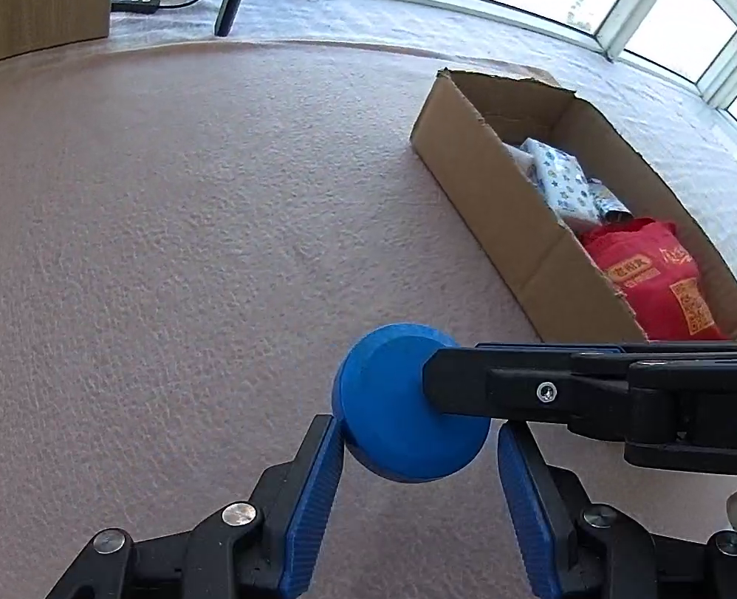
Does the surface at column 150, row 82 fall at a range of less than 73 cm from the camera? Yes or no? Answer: Yes.
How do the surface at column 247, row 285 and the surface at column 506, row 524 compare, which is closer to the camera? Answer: surface at column 506, row 524
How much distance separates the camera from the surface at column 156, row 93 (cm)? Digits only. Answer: 28.9
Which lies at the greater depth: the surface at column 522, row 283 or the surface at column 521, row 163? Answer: surface at column 521, row 163
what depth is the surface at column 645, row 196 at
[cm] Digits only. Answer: 32.5
